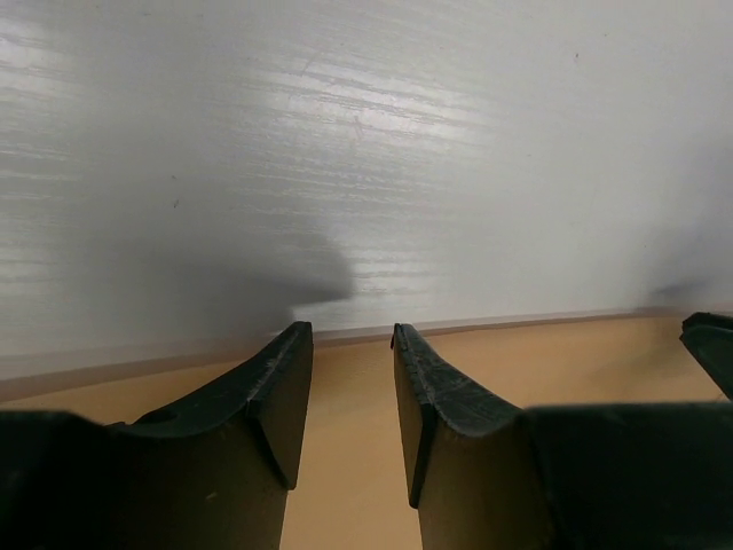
Assess if the point at [259, 372] is at a larger distance from the camera than the point at [712, 453].
A: Yes
B: No

A: Yes

distance the point at [712, 453] and the point at [259, 372]
A: 8.3 centimetres
B: 14.0 centimetres

A: 8.3 centimetres

Which is farther from the spot the photo was taken from, the point at [454, 217] or the point at [583, 287]?
A: the point at [583, 287]
B: the point at [454, 217]

A: the point at [583, 287]

What's the distance to the point at [260, 287] from the camera position?
A: 14.1 centimetres
B: 30.3 centimetres
C: 6.6 centimetres
D: 3.0 centimetres

A: 14.1 centimetres

In terms of depth, which comes first from the camera: the point at [96, 221] or the point at [160, 508]?
A: the point at [96, 221]
B: the point at [160, 508]

B: the point at [160, 508]

distance from the point at [96, 221] to the point at [260, 287]?
A: 1.1 centimetres
B: 9.8 centimetres
C: 2.3 centimetres
D: 4.8 centimetres

D: 4.8 centimetres

